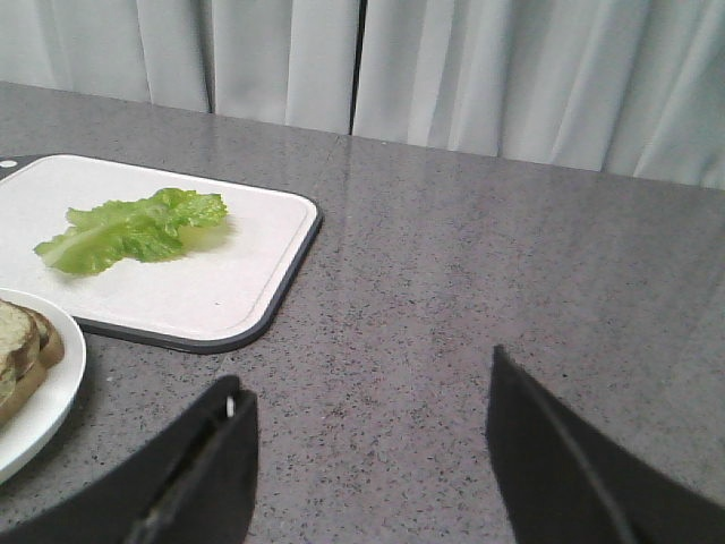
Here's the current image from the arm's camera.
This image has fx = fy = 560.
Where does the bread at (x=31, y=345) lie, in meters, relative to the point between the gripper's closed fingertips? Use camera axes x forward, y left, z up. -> (0.211, 0.194, -0.018)
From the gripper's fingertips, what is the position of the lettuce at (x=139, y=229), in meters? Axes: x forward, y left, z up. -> (0.355, 0.187, 0.057)
